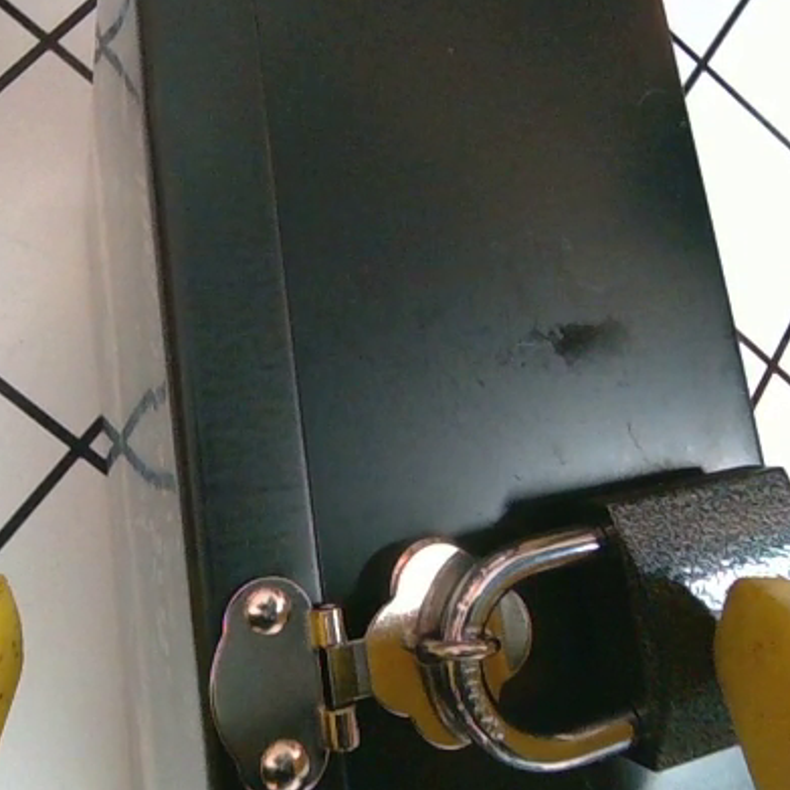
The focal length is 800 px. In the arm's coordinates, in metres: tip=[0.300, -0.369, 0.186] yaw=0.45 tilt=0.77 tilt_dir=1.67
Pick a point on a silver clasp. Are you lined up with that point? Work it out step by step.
Silver clasp: pixel (289, 696)
Going straight down, the gripper lands at: (367, 616)
Error right in the image ≈ -0.009 m
Error up in the image ≈ -0.008 m
Image right, in the arm's axes = (cos(yaw), sin(yaw)) = (cos(0.45), sin(0.45)) = (0.900, 0.435)
Image up, in the arm's axes = (-sin(yaw), cos(yaw)) = (-0.435, 0.900)
Move = error right × image right + error up × image up = -0.009 × (0.900, 0.435) + (-0.008) × (-0.435, 0.900) = (-0.005, -0.011) m
Target = tip + move = (0.300, -0.369) + (-0.005, -0.011) = (0.295, -0.380) m
Distance to move = √((-0.005)² + (-0.011)²) = 0.012 m
Lined up (within 0.02 m)? 0.012 < 0.02, so yes
